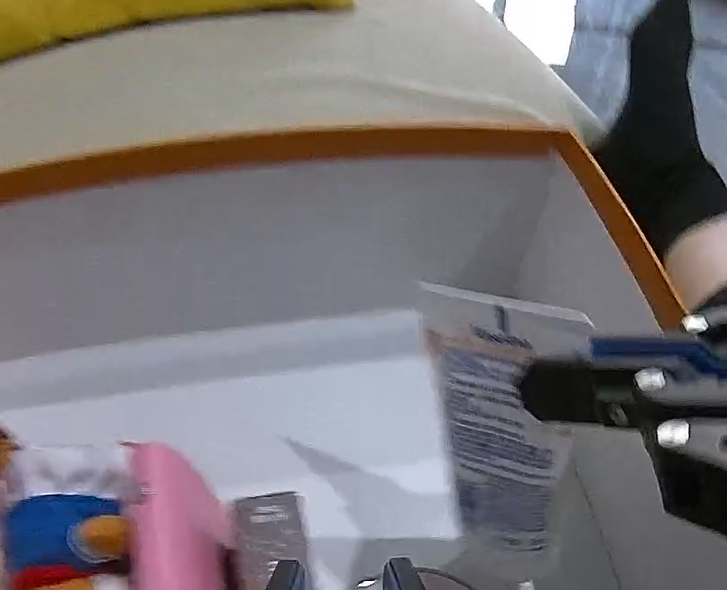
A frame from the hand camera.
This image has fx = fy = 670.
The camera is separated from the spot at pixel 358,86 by 51.4 cm.
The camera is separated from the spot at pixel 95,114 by 49.0 cm.
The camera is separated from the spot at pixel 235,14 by 60.7 cm.
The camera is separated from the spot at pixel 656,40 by 47.7 cm.
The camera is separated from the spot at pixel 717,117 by 147.7 cm.
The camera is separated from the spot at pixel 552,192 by 30.0 cm.
